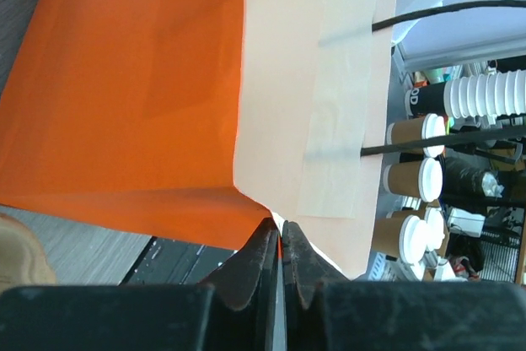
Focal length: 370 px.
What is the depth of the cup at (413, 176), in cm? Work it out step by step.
Actual size ≈ 7.1 cm
Endpoints: (409, 195), (417, 162)
Apparent size = √((417 − 409)² + (195 − 162)²) = 34 px
Depth = focal length × actual size / apparent size = 370 × 7.1 / 34 = 77.3 cm
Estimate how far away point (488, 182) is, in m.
3.05
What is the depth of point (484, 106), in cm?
75.3
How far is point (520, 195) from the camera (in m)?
3.06
